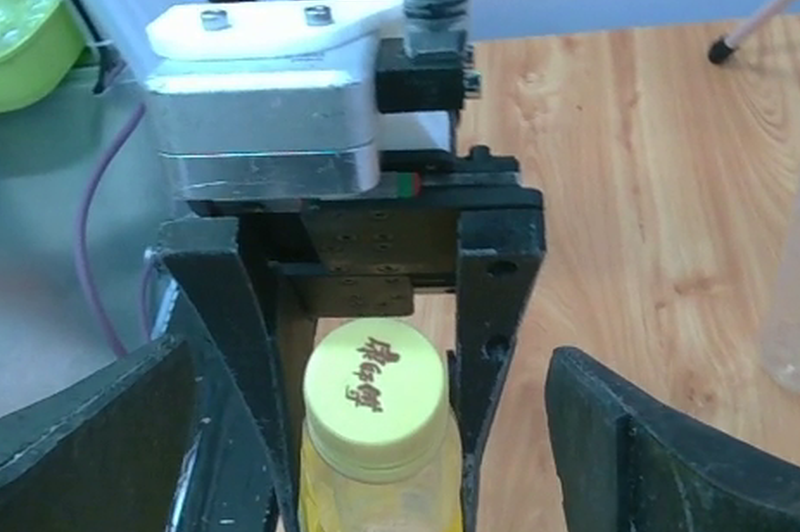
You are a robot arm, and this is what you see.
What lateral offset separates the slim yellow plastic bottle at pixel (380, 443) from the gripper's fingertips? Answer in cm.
0.3 to the right
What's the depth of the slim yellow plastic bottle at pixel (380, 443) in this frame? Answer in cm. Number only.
14.4
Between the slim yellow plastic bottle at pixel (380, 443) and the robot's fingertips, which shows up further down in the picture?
the slim yellow plastic bottle at pixel (380, 443)
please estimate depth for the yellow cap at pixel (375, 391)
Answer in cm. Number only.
14.9
